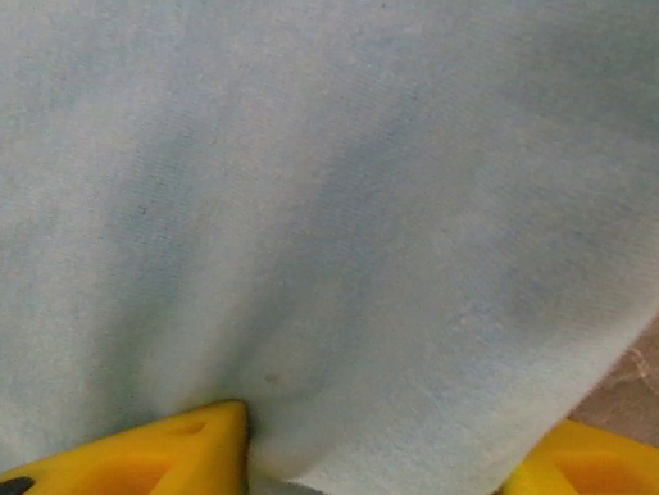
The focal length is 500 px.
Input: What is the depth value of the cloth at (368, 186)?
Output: 90 mm
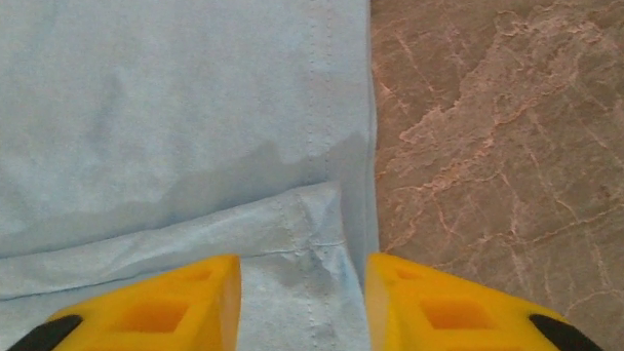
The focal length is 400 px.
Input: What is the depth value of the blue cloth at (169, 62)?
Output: 149 mm
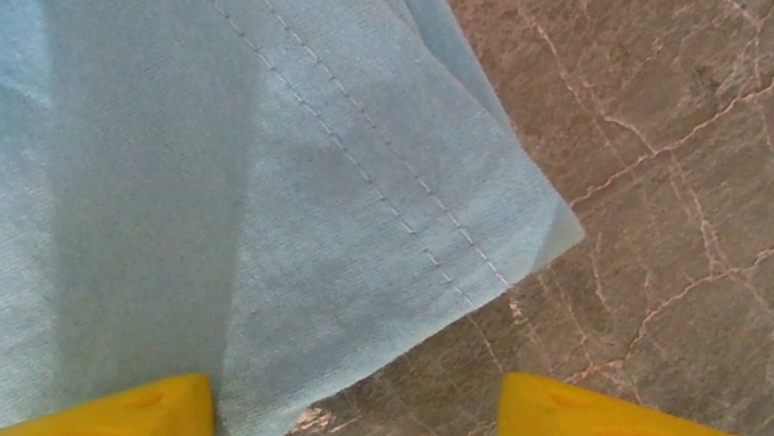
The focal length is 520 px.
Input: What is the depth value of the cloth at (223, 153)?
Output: 90 mm
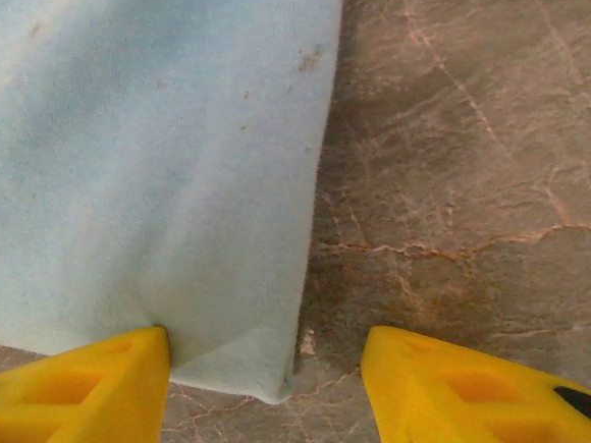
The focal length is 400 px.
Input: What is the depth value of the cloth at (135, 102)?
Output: 88 mm
